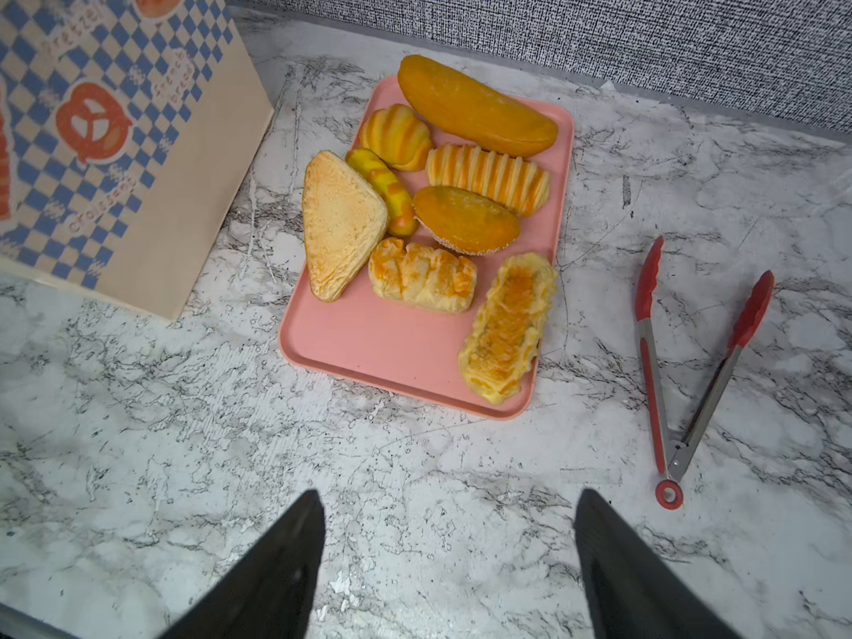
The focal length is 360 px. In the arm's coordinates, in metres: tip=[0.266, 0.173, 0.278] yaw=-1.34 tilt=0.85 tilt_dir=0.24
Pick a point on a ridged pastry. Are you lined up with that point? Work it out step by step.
Ridged pastry: at (500, 349)
Spot straight below the gripper: (450, 474)
Error right in the image ≈ 0.047 m
Error up in the image ≈ 0.101 m
Image right, in the arm's axes = (cos(yaw), sin(yaw)) = (cos(-1.34), sin(-1.34)) = (0.229, -0.973)
Image up, in the arm's axes = (-sin(yaw), cos(yaw)) = (0.973, 0.229)
Move = error right * image right + error up * image up = 0.047 * (0.229, -0.973) + 0.101 * (0.973, 0.229) = (0.109, -0.023) m
New position = tip + move = (0.266, 0.173) + (0.109, -0.023) = (0.375, 0.150) m
Length of the move = sqrt(0.109^2 + (-0.023)^2) = 0.111 m
Lined up (within 0.02 m)? 0.111 >= 0.02, so no
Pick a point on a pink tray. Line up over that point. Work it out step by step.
Pink tray: at (386, 344)
Spot straight below the gripper: (450, 474)
Error right in the image ≈ -0.067 m
Error up in the image ≈ 0.117 m
Image right, in the arm's axes = (cos(yaw), sin(yaw)) = (cos(-1.34), sin(-1.34)) = (0.229, -0.973)
Image up, in the arm's axes = (-sin(yaw), cos(yaw)) = (0.973, 0.229)
Move = error right * image right + error up * image up = -0.067 * (0.229, -0.973) + 0.117 * (0.973, 0.229) = (0.098, 0.092) m
New position = tip + move = (0.266, 0.173) + (0.098, 0.092) = (0.364, 0.265) m
Length of the move = sqrt(0.098^2 + 0.092^2) = 0.134 m
Lined up already (within 0.02 m)? 0.134 >= 0.02, so no
